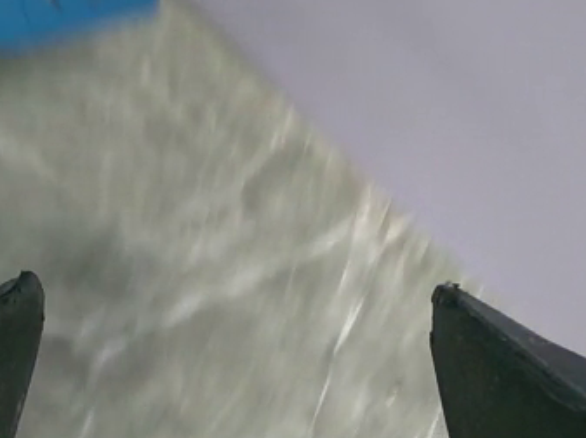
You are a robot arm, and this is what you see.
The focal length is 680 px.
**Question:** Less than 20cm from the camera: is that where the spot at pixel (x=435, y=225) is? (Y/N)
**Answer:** N.

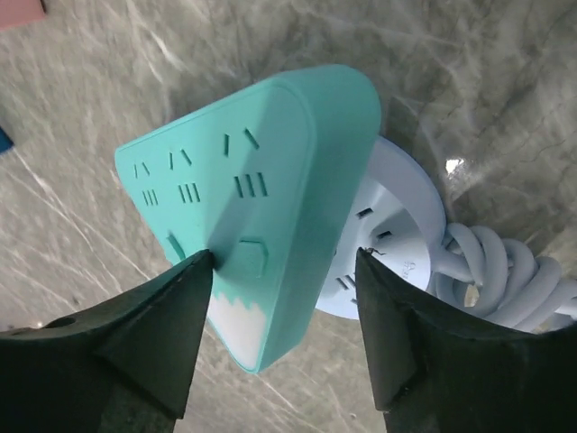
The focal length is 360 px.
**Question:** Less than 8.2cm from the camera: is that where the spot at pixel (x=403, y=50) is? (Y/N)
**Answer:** N.

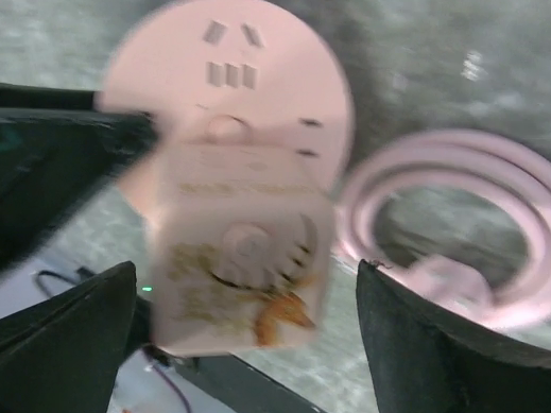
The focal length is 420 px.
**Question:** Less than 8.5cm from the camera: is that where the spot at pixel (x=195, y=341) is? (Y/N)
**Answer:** N.

